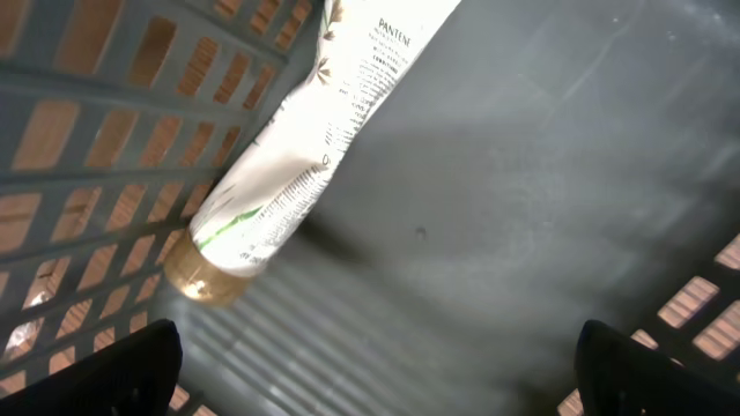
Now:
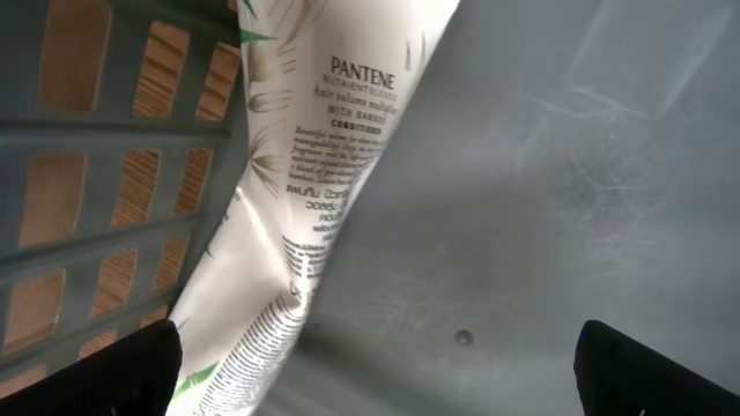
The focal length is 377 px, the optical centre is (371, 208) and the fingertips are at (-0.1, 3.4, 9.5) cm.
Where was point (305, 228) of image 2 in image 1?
[345, 118]
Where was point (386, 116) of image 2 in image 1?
[402, 63]
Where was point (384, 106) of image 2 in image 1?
[402, 57]
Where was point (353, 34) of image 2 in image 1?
[393, 8]
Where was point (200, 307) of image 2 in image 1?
[249, 173]
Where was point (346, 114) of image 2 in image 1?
[381, 54]
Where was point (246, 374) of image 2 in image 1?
[281, 216]
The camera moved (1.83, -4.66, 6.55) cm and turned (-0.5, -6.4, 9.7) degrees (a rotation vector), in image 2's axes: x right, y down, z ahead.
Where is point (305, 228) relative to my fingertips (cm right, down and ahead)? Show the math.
Match in image 1: (345, 118)
Lens distortion: small
Without the rotation = (345, 118) rotated by (0.5, 6.4, -9.7) degrees = (372, 117)
Disparity in y = 117 - 228 = -111 px
Pixels from centre = 117 - 208 = -91 px
Depth = (focal length * move down - pixels from centre * move ahead) / disparity = (377 * (-4.66) - (-91) * 6.55) / (-111) = (-1756.82 - (-596.05)) / (-111) = -1160.77 / (-111) = 10.5 cm
Right of the camera = (x - centre x) * depth / focal length = (305 - 371) * 10.5 / 377 = -1.8 cm
Down from the camera = (y - centre y) * depth / focal length = (228 - 208) * 10.5 / 377 = 0.6 cm
Offset = (right, down, depth) - fingertips = (-1.8, 0.6, 10.5) - (-0.1, 3.4, 9.5) = (-1.7, -2.8, 1.0) cm
Would the fingertips close on that exact spot? no
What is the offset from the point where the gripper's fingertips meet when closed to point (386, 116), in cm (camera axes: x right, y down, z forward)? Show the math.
Match in image 1: (402, 63)
Lens distortion: small
Without the rotation = (402, 63) rotated by (0.5, 6.4, -9.7) degrees = (419, 51)
Disparity in y = 51 - 116 = -65 px
Pixels from centre = 51 - 208 = -157 px
Depth = (focal length * move down - pixels from centre * move ahead) / disparity = (377 * (-4.66) - (-157) * 6.55) / (-65) = (-1756.82 - (-1028.35)) / (-65) = -728.47 / (-65) = 11.2 cm
Right of the camera = (x - centre x) * depth / focal length = (386 - 371) * 11.2 / 377 = 0.4 cm
Down from the camera = (y - centre y) * depth / focal length = (116 - 208) * 11.2 / 377 = -2.7 cm
Offset = (right, down, depth) - fingertips = (0.4, -2.7, 11.2) - (-0.1, 3.4, 9.5) = (0.5, -6.1, 1.7) cm
Would the fingertips close on that exact spot? no
